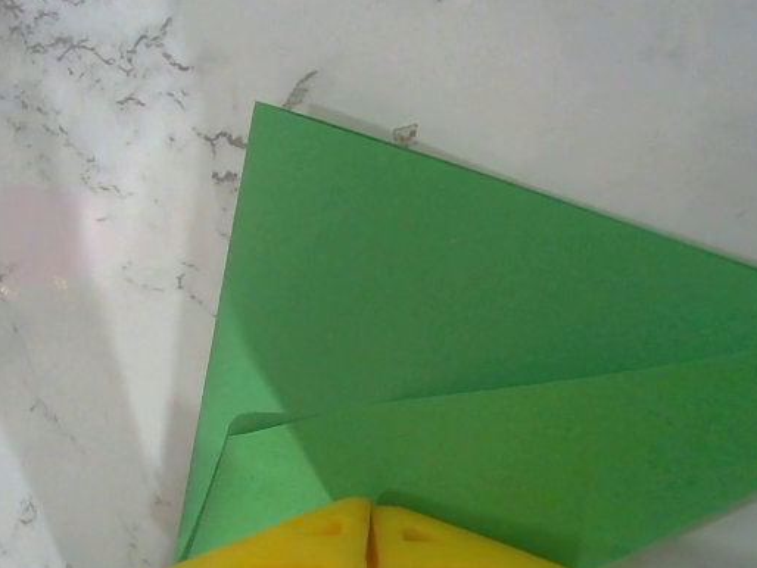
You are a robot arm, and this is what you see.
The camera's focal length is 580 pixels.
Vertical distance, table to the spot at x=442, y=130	0 millimeters
